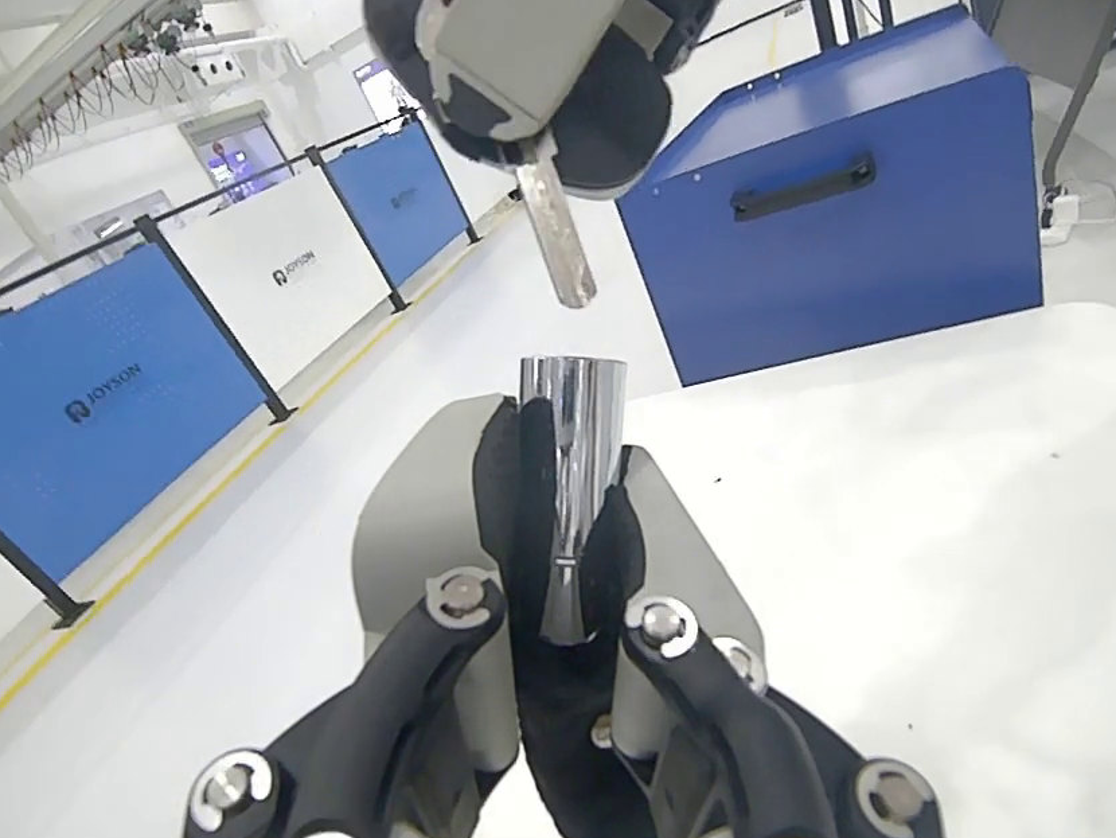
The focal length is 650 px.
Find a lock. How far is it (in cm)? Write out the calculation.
Location: (572, 401)
Endpoints: (572, 357), (572, 646)
Size in the image = 646 - 357 = 289 px
Actual size: about 5.1 cm
Distance from the camera = focal length * actual size / size in the image = 650 * 5.1 / 289 = 11.5 cm
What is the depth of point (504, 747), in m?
0.098
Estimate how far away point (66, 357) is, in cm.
269.5
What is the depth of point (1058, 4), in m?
1.946
